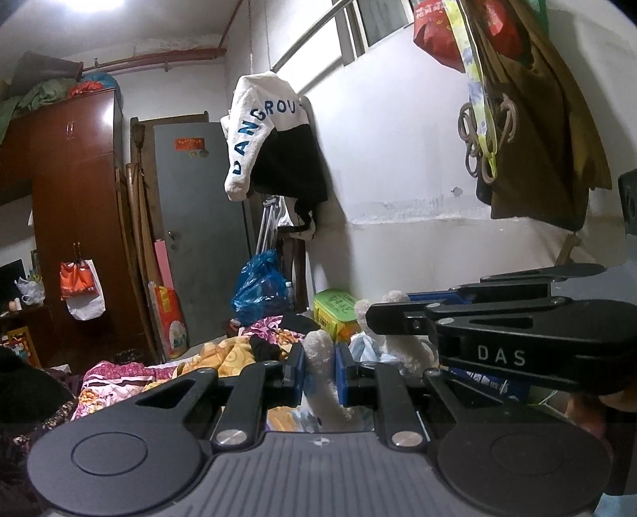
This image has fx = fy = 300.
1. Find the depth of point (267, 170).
About 43.4 inches from the camera.
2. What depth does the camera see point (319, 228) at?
56.2 inches.
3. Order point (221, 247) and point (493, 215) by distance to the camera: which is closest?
Point (493, 215).
